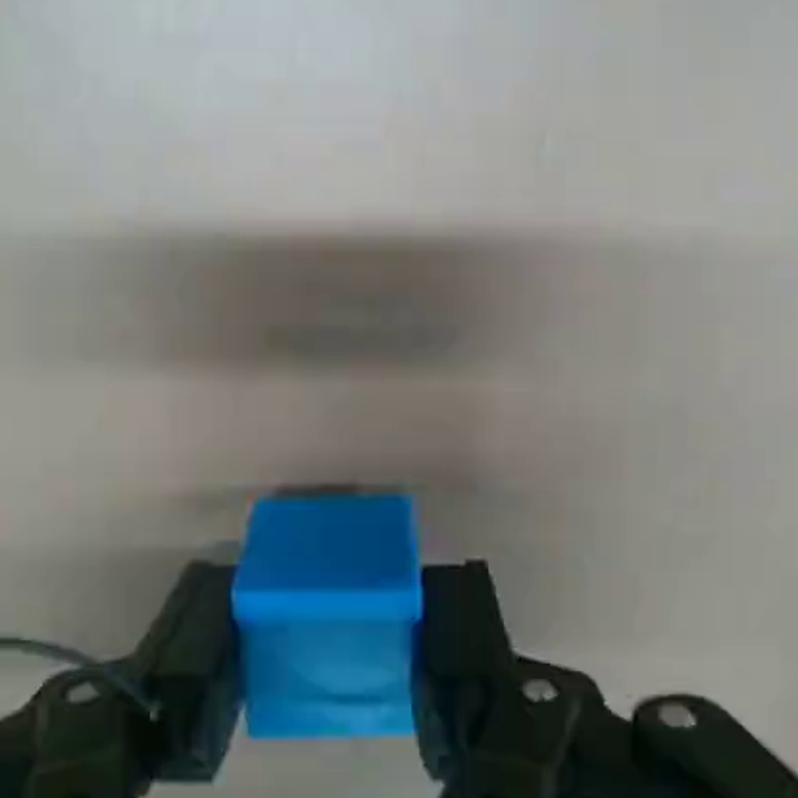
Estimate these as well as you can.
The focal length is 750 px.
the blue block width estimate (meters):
0.031
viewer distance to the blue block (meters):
0.125
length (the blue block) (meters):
0.045
